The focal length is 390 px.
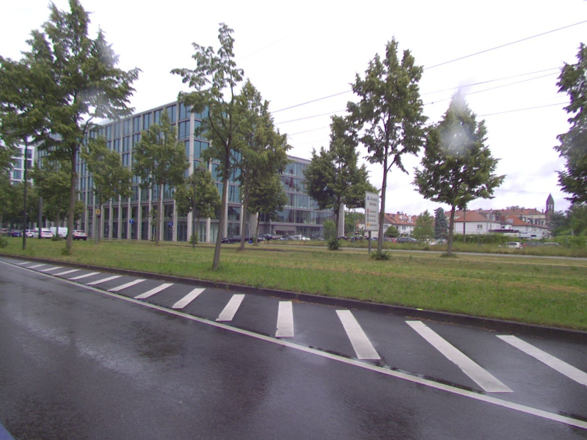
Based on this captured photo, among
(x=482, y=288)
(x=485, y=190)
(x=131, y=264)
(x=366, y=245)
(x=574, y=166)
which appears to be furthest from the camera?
(x=366, y=245)

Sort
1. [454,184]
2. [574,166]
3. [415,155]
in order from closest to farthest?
1. [415,155]
2. [574,166]
3. [454,184]

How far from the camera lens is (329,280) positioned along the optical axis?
8914 millimetres

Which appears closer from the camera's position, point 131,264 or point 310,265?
point 131,264

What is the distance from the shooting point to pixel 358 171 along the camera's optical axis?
3619 centimetres

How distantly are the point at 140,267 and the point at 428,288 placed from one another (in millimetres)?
8494

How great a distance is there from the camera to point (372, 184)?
33415 millimetres

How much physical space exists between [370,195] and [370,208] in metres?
1.03

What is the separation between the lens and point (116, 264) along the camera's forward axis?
1303 centimetres

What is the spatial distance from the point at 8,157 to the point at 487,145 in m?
31.7

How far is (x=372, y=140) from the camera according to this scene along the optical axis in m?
22.4

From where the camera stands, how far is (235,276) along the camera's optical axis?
9966 millimetres

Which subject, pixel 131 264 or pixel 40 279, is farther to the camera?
pixel 131 264

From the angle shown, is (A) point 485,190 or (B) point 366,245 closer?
(A) point 485,190

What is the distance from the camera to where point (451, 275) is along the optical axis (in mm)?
12128

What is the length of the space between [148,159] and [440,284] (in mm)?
27467

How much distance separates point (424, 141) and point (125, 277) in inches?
631

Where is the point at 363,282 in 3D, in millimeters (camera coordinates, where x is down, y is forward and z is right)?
(1478, 9519, 1695)

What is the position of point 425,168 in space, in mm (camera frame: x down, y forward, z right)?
(-3932, 30943, 10407)

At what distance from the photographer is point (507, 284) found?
388 inches

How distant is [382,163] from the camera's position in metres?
20.4

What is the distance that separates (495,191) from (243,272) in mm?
24219

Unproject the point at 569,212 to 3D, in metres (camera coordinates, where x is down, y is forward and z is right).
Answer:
(-1.30, 68.33, 48.01)
